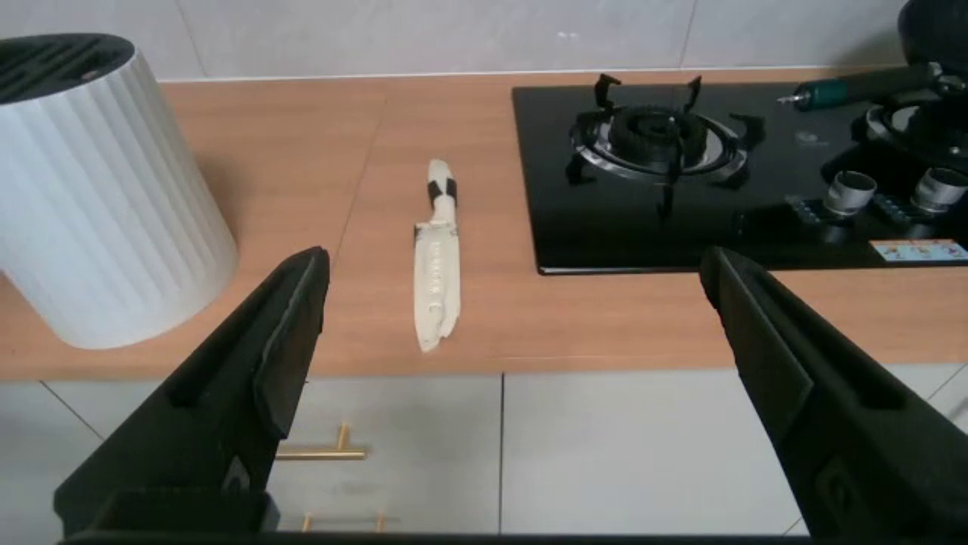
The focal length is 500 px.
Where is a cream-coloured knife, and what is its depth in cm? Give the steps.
Location: (436, 276)
Opposite edges: (415, 255), (459, 255)
Size in pixels = 459 - 415 = 44 px
Real size ≈ 4.0 cm
Distance = focal length × real size / size in pixels = 500 × 4.0 / 44 = 45.5 cm
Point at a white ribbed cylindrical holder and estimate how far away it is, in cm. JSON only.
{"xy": [99, 191], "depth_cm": 31.7}
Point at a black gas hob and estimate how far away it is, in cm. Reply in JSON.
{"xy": [726, 152], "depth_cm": 60.9}
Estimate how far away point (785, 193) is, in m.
0.555
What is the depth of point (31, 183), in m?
0.295
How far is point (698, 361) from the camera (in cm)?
40.8
